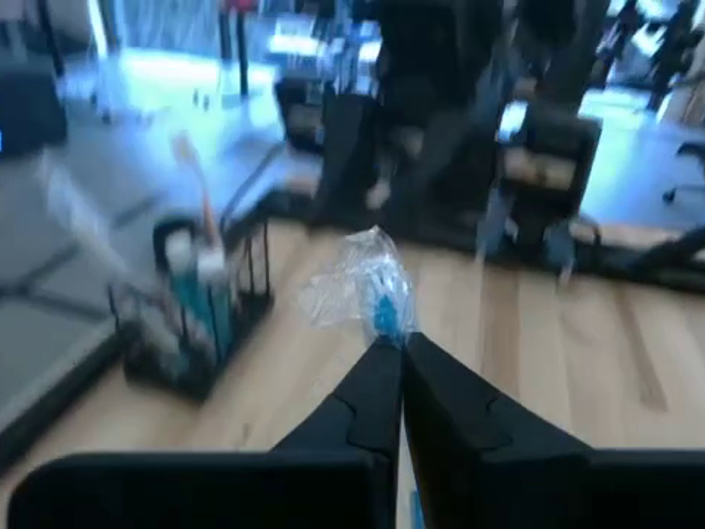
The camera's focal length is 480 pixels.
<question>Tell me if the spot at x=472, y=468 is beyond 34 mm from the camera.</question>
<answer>yes</answer>
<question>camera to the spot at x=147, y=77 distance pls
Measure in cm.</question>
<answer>472.0 cm</answer>
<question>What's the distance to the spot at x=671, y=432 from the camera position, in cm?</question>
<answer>38.6 cm</answer>
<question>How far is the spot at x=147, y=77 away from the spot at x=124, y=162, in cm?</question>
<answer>203.5 cm</answer>
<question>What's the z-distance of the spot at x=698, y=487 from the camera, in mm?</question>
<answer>35 mm</answer>
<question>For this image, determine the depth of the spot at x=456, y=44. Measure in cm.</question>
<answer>23.8 cm</answer>
